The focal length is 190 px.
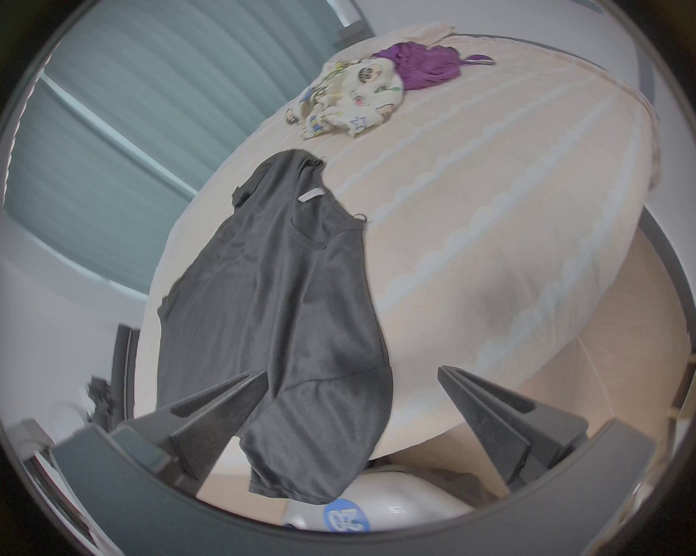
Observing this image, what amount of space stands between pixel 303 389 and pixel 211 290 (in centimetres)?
26.0

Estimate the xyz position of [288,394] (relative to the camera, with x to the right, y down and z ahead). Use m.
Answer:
(-0.051, 0.100, 0.142)

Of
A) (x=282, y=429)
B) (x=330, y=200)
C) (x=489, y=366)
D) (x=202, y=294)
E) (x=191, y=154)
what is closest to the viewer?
(x=489, y=366)

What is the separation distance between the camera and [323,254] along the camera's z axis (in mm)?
189

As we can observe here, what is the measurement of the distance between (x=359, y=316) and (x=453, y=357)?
0.073 meters

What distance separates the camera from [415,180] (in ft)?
0.578

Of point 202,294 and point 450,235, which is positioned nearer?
point 450,235

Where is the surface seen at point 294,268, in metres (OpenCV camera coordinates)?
(-0.057, -0.011, 0.197)

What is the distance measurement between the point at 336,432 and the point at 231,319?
19.3 centimetres

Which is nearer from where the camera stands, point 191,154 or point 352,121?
point 352,121

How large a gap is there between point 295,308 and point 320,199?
0.459 feet

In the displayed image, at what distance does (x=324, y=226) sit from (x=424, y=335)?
5.99 inches

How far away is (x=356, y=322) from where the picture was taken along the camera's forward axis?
0.142 meters

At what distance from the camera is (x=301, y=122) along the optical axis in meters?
0.349

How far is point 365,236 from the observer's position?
17.8 cm

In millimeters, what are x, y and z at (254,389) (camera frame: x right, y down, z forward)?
(-44, 52, 75)

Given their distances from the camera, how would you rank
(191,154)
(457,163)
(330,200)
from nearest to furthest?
(457,163)
(330,200)
(191,154)

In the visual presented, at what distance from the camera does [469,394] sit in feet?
0.197

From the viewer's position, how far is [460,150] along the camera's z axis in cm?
16.3

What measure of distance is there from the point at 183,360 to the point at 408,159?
0.489 meters

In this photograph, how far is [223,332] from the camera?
226mm

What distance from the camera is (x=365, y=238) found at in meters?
0.177
